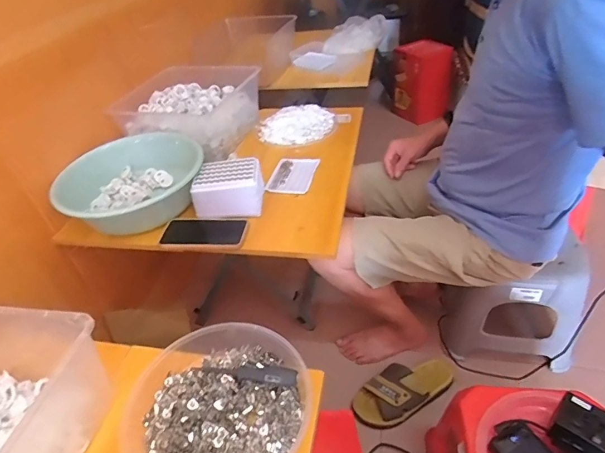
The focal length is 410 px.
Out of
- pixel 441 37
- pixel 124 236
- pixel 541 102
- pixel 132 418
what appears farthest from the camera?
pixel 441 37

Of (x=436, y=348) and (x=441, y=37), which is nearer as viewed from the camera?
(x=436, y=348)

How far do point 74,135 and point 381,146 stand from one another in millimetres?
1305

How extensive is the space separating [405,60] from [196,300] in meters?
1.425

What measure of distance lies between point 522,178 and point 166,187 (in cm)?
71.9

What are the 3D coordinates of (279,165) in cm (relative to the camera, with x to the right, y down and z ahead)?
(-5.3, -14.2, 94.8)

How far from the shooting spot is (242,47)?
1.500 metres

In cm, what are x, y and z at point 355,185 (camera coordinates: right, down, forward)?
(13.4, -10.3, 102.9)

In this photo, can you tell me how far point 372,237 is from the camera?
32.49 inches

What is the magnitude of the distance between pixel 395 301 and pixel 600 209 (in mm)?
931

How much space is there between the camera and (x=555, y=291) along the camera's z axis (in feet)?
2.876

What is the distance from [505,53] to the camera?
61.4cm

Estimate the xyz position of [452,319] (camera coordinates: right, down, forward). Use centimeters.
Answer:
(37.6, 23.4, 101.7)

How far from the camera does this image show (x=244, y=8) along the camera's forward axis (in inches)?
73.08

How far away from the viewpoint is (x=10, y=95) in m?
1.010

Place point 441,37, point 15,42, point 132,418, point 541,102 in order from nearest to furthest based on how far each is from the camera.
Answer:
point 132,418, point 541,102, point 15,42, point 441,37

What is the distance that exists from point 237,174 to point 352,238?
10.57 inches

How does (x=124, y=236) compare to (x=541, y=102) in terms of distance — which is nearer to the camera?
(x=541, y=102)

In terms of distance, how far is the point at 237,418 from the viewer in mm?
495

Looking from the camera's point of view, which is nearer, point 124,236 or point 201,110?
point 124,236

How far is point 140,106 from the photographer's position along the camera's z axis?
40.96 inches

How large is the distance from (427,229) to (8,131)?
3.476 ft

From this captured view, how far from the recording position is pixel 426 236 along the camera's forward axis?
80.2 cm
